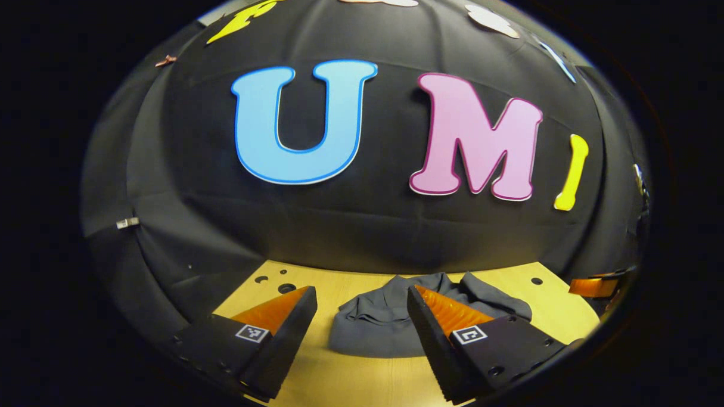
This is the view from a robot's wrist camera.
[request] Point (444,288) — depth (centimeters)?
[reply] approximately 44.3 centimeters
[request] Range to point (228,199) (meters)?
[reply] approximately 0.427 meters
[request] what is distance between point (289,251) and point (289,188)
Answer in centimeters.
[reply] approximately 24.6 centimeters
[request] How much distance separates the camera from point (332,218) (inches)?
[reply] approximately 17.0 inches
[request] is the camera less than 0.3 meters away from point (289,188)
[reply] no
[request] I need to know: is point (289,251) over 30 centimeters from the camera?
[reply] yes
